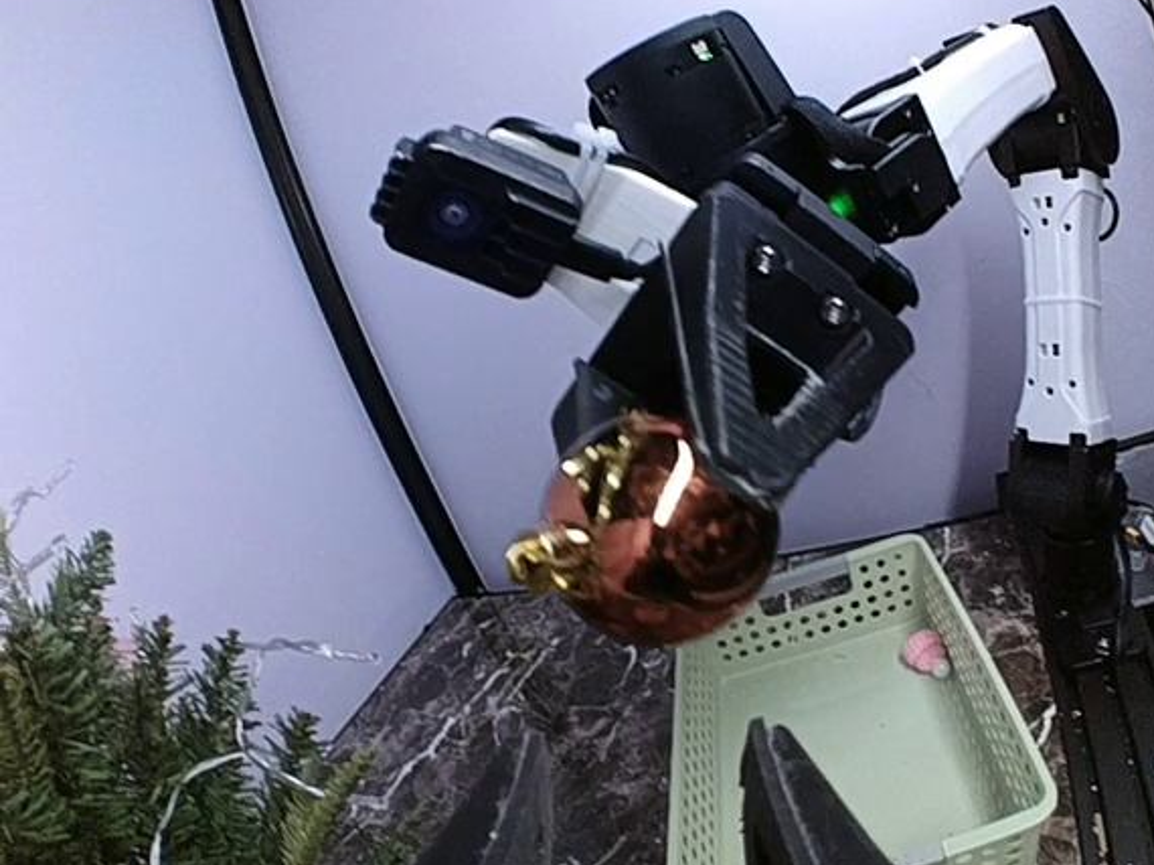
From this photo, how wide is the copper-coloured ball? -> Approximately 42 mm.
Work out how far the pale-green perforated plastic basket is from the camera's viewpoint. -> The camera is 395 mm from the pale-green perforated plastic basket.
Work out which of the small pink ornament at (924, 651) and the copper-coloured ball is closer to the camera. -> The copper-coloured ball is nearer the lens.
